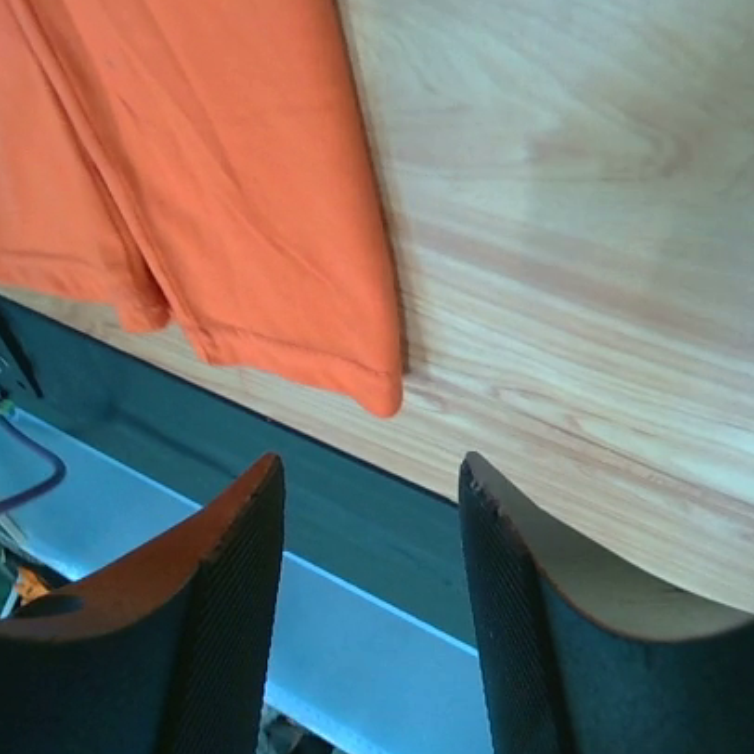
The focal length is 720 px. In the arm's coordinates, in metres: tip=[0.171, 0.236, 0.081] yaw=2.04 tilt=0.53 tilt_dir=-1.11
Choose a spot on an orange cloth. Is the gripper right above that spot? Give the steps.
Orange cloth: pixel (123, 101)
Where the gripper would land: (505, 275)
Error right in the picture: about -0.122 m
Error up in the picture: about 0.019 m
Picture right, in the arm's axes = (cos(yaw), sin(yaw)) = (cos(2.04), sin(2.04)) = (-0.452, 0.892)
Picture up, in the arm's axes = (-sin(yaw), cos(yaw)) = (-0.892, -0.452)
Move = error right * picture right + error up * picture up = -0.122 * (-0.452, 0.892) + 0.019 * (-0.892, -0.452) = (0.038, -0.117) m
Goal = tip + move = (0.171, 0.236) + (0.038, -0.117) = (0.209, 0.119) m
Length of the move = sqrt(0.038^2 + (-0.117)^2) = 0.123 m
Lined up (within 0.02 m)? 0.123 >= 0.02, so no
